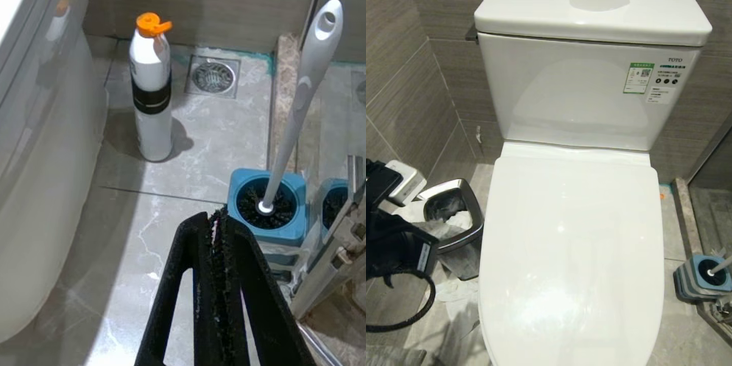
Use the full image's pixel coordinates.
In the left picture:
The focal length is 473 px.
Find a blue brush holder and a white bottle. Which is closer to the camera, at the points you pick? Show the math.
Blue brush holder: pixel (269, 211), depth ≈ 60.8 cm
White bottle: pixel (152, 96), depth ≈ 68.2 cm
Comparison: 60.8 < 68.2
Closer to the camera: blue brush holder
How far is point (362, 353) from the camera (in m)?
0.645
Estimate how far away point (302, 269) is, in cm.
61.0
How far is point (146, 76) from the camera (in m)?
0.649
